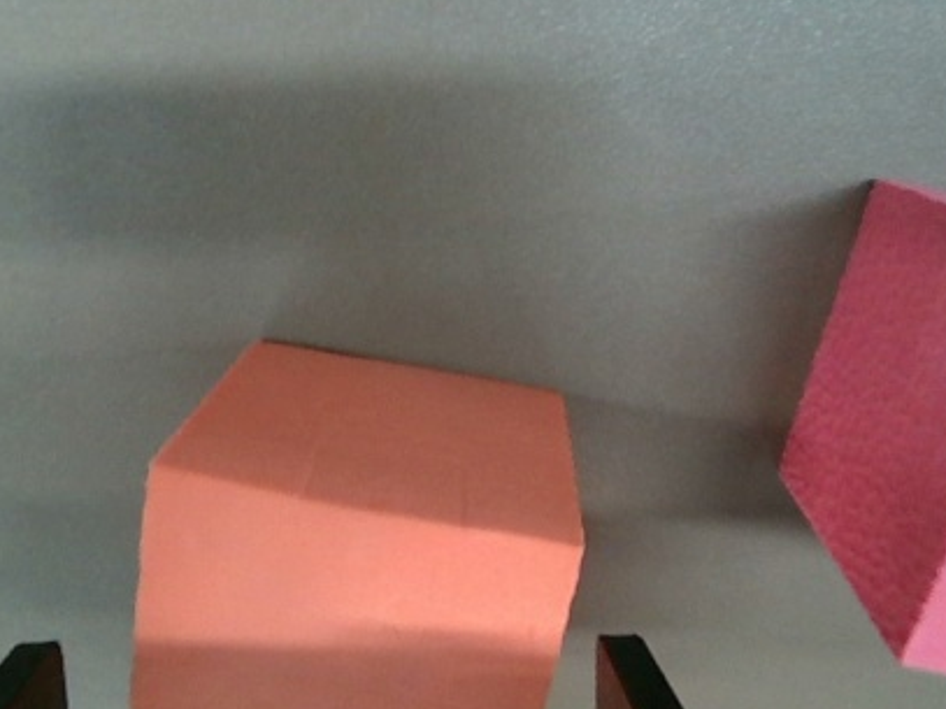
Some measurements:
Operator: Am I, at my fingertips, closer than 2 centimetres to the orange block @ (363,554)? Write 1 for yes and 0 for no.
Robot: 0
